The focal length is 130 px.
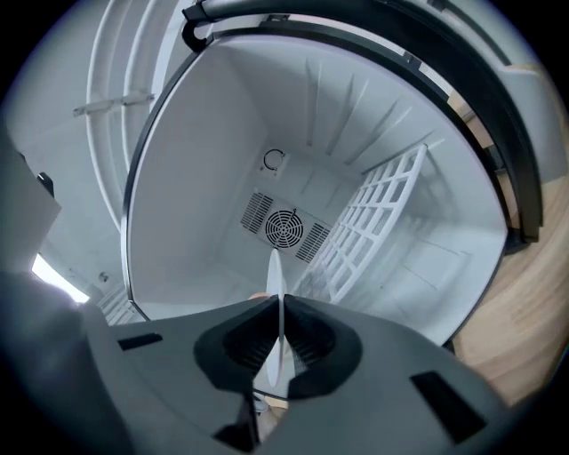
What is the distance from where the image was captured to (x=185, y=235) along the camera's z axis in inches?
7.59

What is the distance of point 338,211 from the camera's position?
264 millimetres

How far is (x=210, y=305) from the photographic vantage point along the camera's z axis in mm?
215

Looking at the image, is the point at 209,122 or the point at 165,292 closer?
the point at 209,122

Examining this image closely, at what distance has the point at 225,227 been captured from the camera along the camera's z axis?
0.301 metres

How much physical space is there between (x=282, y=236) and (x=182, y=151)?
0.736 ft

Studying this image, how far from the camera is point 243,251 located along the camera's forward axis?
1.014 ft

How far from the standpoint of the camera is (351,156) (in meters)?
0.194

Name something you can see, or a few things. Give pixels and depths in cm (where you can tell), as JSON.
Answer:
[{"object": "white wire rack", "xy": [373, 223]}, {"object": "round fan grille", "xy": [284, 228], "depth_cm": 27.8}, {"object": "white plate", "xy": [275, 276]}]

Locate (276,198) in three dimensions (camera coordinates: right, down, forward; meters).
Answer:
(-0.016, -0.067, 0.278)

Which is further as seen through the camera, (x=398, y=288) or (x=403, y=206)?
(x=398, y=288)

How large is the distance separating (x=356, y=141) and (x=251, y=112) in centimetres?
16.7

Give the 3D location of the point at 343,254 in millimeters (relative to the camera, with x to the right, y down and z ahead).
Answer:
(74, 30, 156)

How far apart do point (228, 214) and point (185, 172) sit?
0.519 feet

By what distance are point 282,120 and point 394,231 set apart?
31.7cm

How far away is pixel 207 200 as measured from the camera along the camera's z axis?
209 mm

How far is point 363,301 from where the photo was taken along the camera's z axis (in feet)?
0.889

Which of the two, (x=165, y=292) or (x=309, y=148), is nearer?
(x=165, y=292)
